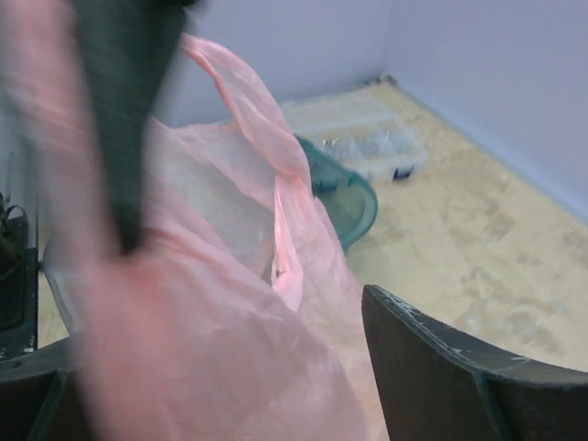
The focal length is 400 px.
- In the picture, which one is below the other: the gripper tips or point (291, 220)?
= The gripper tips.
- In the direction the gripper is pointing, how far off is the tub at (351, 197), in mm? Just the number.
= 293
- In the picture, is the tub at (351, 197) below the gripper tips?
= No.
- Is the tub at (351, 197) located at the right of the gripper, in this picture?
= Yes.
